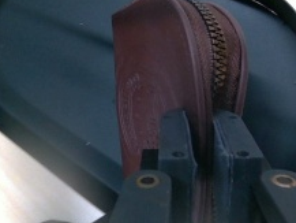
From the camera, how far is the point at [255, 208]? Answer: The depth is 0.071 meters.
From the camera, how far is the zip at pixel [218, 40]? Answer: The depth is 0.099 meters.
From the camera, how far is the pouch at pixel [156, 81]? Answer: The depth is 0.110 meters.
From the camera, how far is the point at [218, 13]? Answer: The depth is 0.119 meters.
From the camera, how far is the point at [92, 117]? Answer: The depth is 0.223 meters.
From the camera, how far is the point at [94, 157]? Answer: The depth is 0.218 meters.
